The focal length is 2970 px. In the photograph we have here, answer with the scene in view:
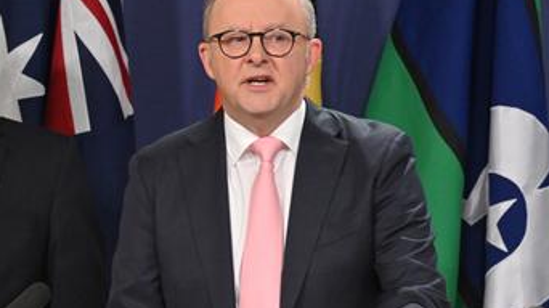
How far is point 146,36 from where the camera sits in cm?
844

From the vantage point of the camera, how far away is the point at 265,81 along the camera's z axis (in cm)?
608

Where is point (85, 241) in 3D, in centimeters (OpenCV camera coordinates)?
(-43, 20, 674)

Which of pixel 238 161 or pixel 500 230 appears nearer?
pixel 238 161

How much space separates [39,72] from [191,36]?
0.83 m

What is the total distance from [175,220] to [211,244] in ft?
0.34

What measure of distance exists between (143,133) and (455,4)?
1.09 meters

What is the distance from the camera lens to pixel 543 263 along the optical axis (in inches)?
299

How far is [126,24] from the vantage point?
27.7 feet

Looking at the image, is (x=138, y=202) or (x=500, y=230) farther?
(x=500, y=230)

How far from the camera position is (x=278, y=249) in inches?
232

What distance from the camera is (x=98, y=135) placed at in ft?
25.1

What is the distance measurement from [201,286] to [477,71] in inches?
89.0

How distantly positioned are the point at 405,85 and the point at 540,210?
20.6 inches

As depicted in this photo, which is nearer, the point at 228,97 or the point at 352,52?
the point at 228,97

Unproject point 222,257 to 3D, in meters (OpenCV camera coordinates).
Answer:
(-0.10, 0.20, 5.87)

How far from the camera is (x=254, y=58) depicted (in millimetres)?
6055

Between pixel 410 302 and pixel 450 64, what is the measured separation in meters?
2.20

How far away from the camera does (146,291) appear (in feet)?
19.4

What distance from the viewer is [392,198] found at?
597cm

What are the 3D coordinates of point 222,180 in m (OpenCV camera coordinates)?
(-0.11, 0.05, 6.05)
